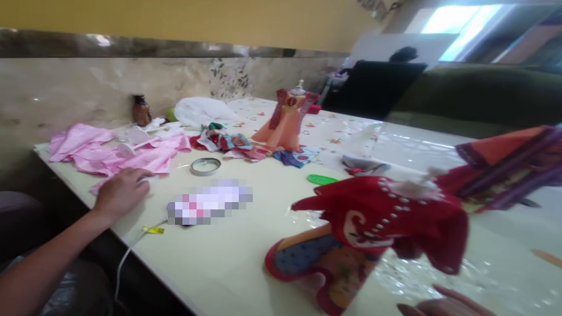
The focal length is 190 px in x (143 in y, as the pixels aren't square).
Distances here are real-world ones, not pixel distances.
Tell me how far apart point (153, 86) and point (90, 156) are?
44.6cm

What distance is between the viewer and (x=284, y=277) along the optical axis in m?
0.27

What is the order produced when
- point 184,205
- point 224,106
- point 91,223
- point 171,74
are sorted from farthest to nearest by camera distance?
point 224,106 > point 171,74 > point 184,205 > point 91,223

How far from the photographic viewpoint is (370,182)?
0.19 meters

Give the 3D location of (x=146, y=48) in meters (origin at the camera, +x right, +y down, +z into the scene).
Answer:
(-0.439, -0.496, 0.538)

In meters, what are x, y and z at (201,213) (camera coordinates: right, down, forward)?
(-0.156, 0.150, 0.356)

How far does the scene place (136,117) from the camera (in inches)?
23.59

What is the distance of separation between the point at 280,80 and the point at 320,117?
724 millimetres

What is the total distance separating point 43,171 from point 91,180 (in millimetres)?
300

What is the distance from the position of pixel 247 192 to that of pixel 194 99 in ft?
2.07

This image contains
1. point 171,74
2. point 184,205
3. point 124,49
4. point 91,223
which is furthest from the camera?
point 171,74

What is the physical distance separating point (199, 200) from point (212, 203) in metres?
0.03

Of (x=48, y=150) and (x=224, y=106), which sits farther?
(x=224, y=106)

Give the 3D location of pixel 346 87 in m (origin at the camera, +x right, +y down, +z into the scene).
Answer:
(0.584, -0.914, 2.212)

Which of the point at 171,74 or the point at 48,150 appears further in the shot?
the point at 171,74

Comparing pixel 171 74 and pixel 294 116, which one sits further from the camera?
pixel 171 74

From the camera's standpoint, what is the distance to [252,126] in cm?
83.7

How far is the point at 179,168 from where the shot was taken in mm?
449

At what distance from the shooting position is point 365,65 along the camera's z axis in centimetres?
210.0

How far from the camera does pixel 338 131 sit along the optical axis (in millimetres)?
966

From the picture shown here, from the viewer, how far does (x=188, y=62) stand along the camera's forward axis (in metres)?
0.72

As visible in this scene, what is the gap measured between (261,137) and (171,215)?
0.43 m

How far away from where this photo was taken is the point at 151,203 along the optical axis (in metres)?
0.33
